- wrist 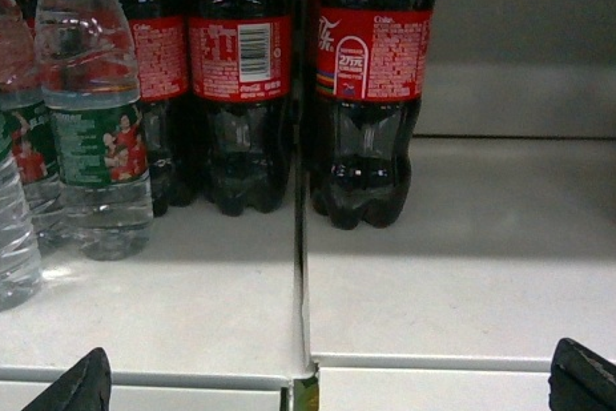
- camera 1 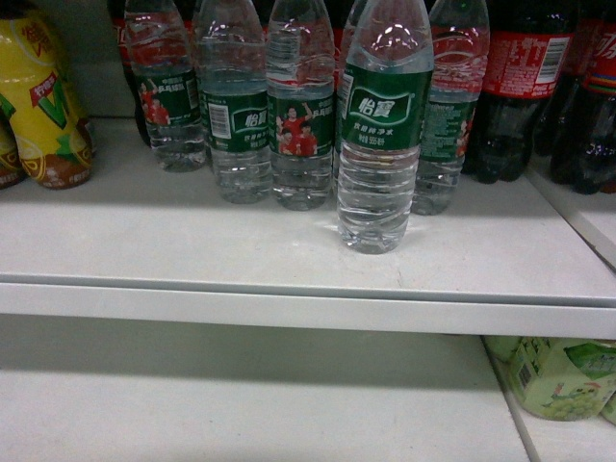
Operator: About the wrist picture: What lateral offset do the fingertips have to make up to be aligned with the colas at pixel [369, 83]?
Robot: 0.049m to the right
